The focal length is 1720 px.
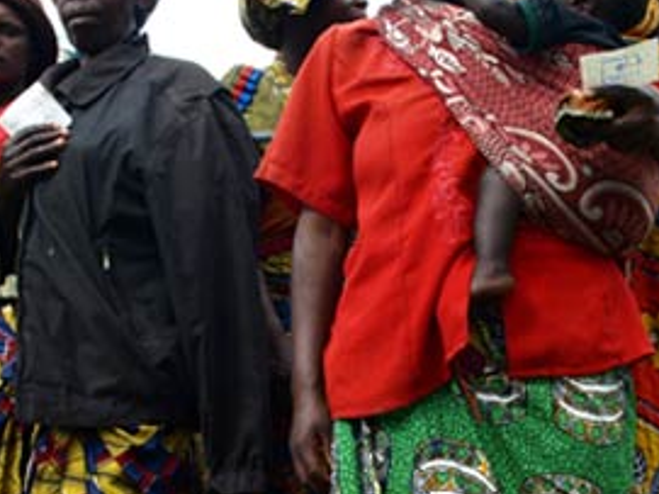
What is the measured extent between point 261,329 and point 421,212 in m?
0.86

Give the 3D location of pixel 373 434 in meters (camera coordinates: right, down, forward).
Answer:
(0.08, 0.35, 3.22)

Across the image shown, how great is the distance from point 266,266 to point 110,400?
813mm

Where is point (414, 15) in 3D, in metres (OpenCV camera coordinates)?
(0.17, -0.47, 3.49)

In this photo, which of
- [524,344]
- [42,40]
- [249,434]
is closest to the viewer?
[524,344]

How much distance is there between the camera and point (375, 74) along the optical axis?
3.45m

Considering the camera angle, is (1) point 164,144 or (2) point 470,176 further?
(1) point 164,144

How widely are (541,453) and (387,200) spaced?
0.56 metres

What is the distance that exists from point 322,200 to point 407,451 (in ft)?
1.92

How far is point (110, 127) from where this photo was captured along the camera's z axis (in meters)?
4.22

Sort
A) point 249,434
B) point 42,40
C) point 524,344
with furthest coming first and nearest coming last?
point 42,40 > point 249,434 > point 524,344

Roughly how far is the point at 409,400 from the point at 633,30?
3.82 feet

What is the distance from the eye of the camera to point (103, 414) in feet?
12.9

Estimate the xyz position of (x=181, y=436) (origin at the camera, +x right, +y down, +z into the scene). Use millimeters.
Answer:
(-344, 441, 4042)

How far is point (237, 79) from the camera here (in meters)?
5.11

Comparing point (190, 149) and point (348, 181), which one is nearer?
point (348, 181)

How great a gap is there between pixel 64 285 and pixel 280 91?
1180mm

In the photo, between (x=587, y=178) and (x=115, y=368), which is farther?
(x=115, y=368)

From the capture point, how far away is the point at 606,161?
327 cm

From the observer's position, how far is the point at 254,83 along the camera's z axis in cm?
507

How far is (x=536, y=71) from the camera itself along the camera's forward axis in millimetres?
3362

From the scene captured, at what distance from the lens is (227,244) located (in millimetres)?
4027

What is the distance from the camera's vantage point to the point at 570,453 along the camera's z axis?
3.16 m
